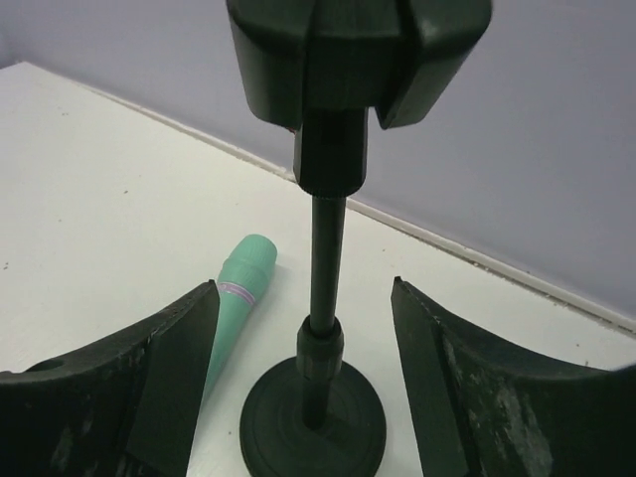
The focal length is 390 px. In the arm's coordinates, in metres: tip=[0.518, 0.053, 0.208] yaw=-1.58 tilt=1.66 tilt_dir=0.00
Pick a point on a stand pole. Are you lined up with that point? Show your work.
Stand pole: at (325, 257)
Going straight down, the gripper lands at: (304, 292)
Gap right in the image ~ 0.007 m
Gap up in the image ~ 0.004 m
Image right, in the arm's axes = (cos(yaw), sin(yaw)) = (cos(-1.58), sin(-1.58)) = (-0.009, -1.000)
Image up, in the arm's axes = (-sin(yaw), cos(yaw)) = (1.000, -0.009)
Move = gap right * image right + gap up * image up = 0.007 * (-0.009, -1.000) + 0.004 * (1.000, -0.009) = (0.004, -0.007) m
Target = tip + move = (0.518, 0.053) + (0.004, -0.007) = (0.522, 0.046) m
Distance to move = sqrt(0.004**2 + (-0.007)**2) = 0.008 m
Lined up (within 0.02 m)? 0.008 < 0.02, so yes
